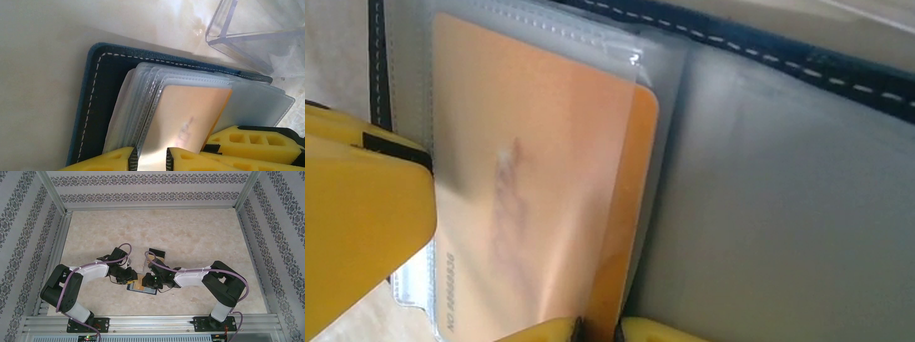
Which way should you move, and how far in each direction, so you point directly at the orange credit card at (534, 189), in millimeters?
left 12, then up 25

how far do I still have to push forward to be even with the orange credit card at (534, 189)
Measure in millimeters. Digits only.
14

